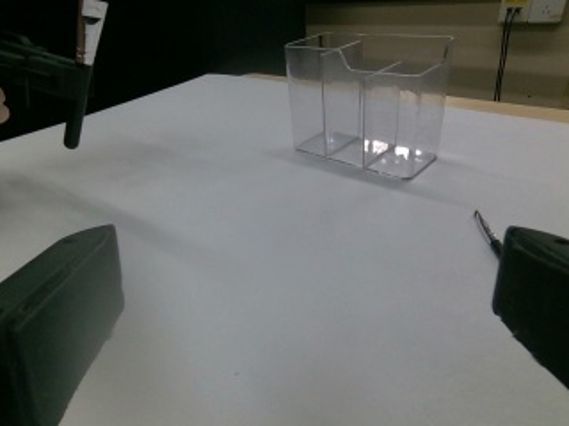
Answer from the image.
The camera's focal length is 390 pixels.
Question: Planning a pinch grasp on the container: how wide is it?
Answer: Approx. 13.2 cm

